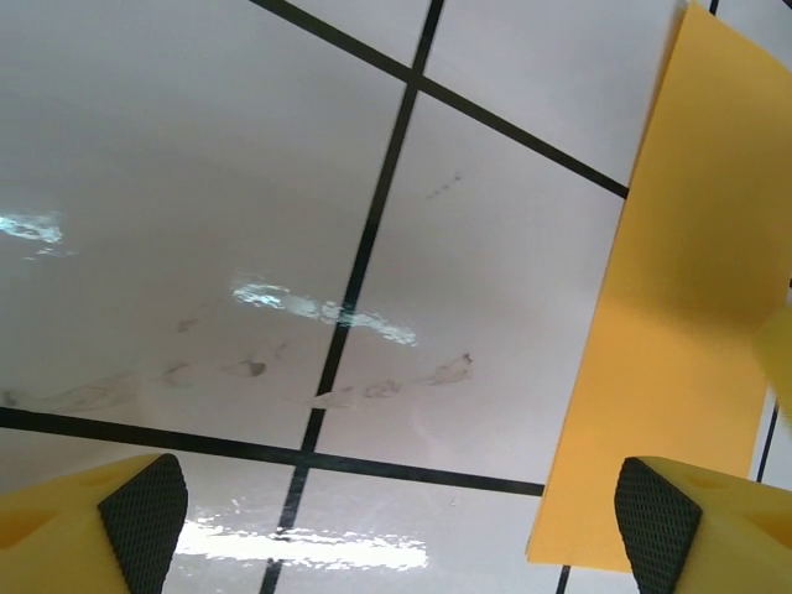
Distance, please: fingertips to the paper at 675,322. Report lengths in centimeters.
Approximately 13.2 cm.
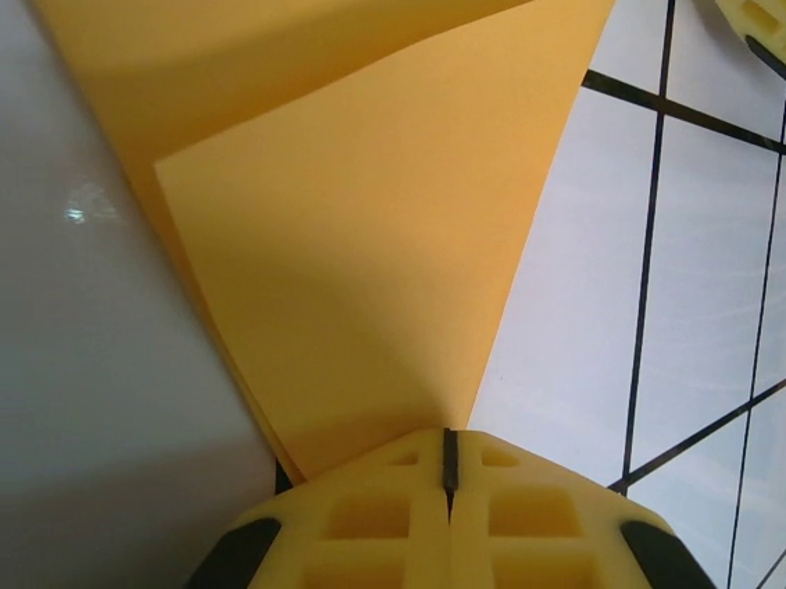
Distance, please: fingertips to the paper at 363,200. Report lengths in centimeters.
Approximately 4.7 cm.
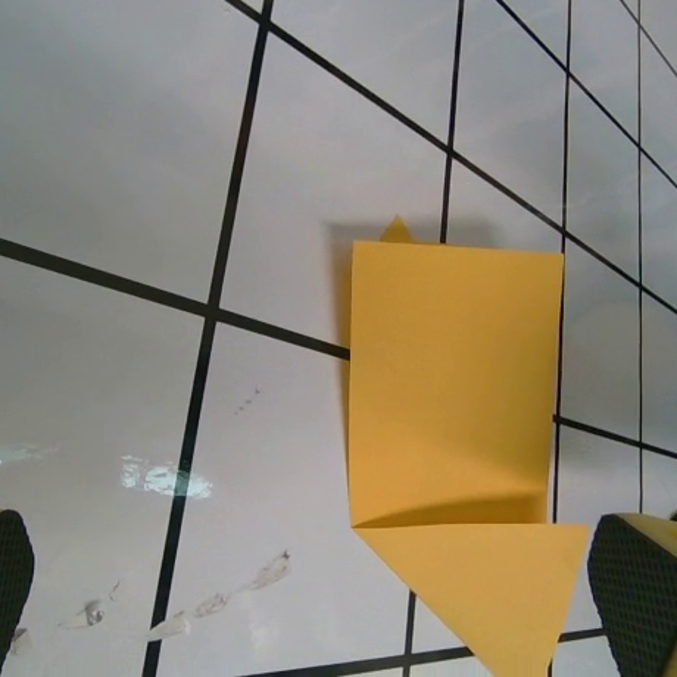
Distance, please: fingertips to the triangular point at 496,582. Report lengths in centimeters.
Approximately 16.5 cm.
